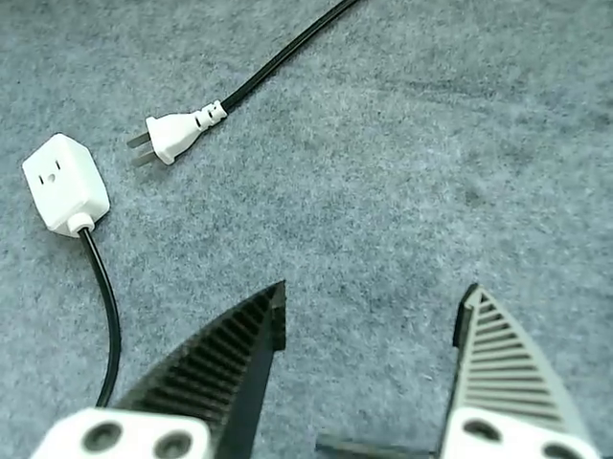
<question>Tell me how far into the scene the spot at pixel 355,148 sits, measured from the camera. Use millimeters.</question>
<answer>181</answer>
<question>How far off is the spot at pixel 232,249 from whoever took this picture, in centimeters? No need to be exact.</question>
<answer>18</answer>
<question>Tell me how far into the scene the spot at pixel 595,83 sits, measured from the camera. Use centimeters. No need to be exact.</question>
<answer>16</answer>
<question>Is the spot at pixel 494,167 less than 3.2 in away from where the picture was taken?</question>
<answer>nope</answer>
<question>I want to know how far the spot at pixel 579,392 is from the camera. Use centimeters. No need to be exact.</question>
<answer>14</answer>
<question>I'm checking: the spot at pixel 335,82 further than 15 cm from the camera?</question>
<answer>yep</answer>
